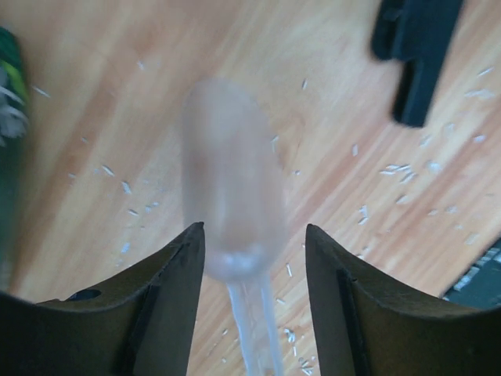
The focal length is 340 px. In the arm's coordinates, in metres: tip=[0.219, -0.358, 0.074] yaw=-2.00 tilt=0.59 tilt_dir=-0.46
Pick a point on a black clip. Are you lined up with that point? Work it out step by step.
Black clip: pixel (416, 23)
Where the gripper would land: (252, 187)
Gap right in the image ≈ 0.085 m
Gap up in the image ≈ 0.094 m
Image right, in the arm's axes = (cos(yaw), sin(yaw)) = (cos(-2.00), sin(-2.00)) = (-0.416, -0.909)
Image up, in the arm's axes = (-sin(yaw), cos(yaw)) = (0.909, -0.416)
Move = gap right × image right + gap up × image up = 0.085 × (-0.416, -0.909) + 0.094 × (0.909, -0.416) = (0.050, -0.116) m
Target = tip + move = (0.219, -0.358) + (0.050, -0.116) = (0.269, -0.474) m
Distance to move = √(0.050² + (-0.116)²) = 0.126 m
Lined up (within 0.02 m)? 0.126 ≥ 0.02, so no
